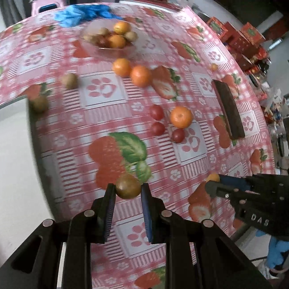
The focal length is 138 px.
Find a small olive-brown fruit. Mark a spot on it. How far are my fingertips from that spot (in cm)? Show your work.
Where the fingertips would meet: pixel (128, 187), depth ≈ 13.1 cm
Small olive-brown fruit: pixel (128, 186), depth ≈ 11.7 cm
Forward = object depth - fingertip depth = 11.7 - 13.1 = -1.4 cm
Right of the fingertips ≈ 0.0 cm
Down from the fingertips ≈ -0.5 cm
Total distance = sqrt(forward^2 + right^2 + down^2) = sqrt((-1.4)^2 + 0.0^2 + (-0.5)^2) = 1.5 cm
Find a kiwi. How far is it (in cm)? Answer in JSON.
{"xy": [39, 103], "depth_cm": 16.5}
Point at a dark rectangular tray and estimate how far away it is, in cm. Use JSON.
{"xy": [229, 111], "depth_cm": 27.4}
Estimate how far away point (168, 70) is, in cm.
25.6
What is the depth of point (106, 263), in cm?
16.6
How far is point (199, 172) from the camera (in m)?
0.229
